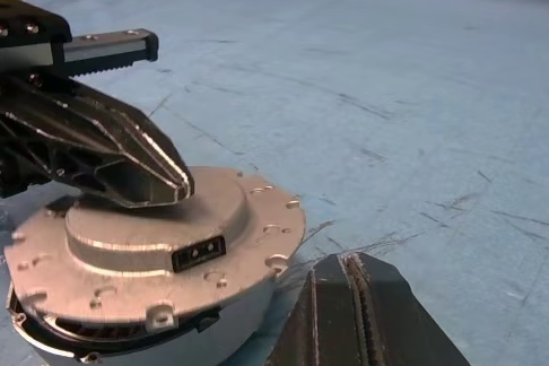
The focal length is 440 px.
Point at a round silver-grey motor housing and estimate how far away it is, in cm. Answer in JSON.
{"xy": [132, 301], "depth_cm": 12.2}
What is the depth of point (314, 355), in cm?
6.6
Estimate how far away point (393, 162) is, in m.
0.242
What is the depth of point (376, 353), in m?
0.066
